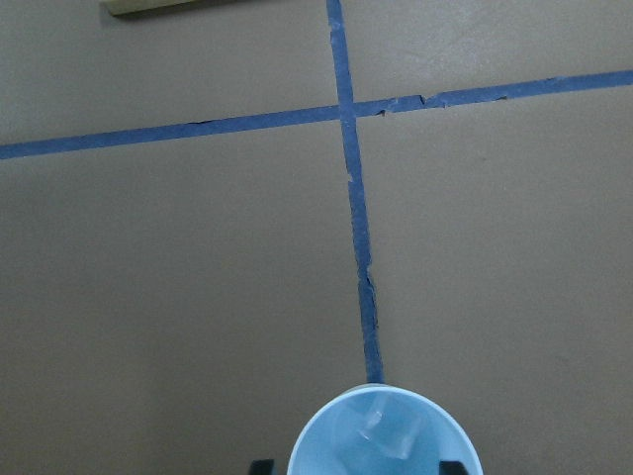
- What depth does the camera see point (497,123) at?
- 285 mm
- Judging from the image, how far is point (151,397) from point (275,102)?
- 198 mm
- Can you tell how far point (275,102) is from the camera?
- 299 mm
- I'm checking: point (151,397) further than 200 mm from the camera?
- yes
